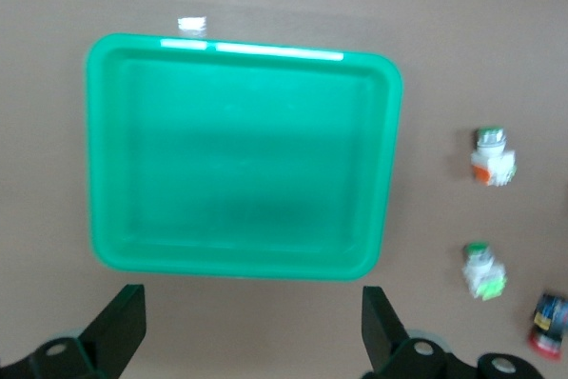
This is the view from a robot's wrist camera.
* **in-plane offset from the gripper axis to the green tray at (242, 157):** Left by 32 millimetres, then up by 35 millimetres
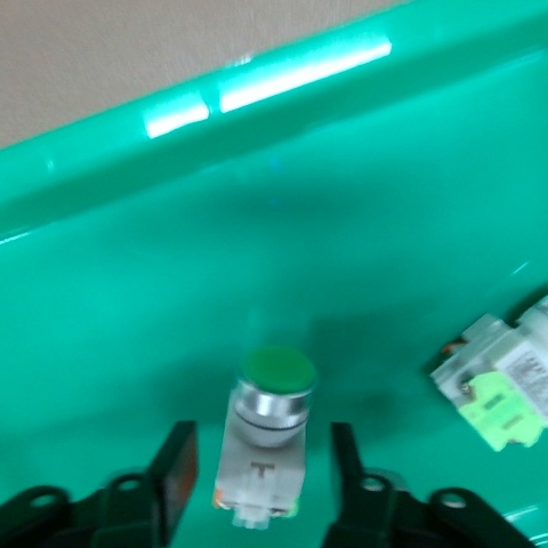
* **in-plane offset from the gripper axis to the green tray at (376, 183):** Right by 41 millimetres, then up by 96 millimetres
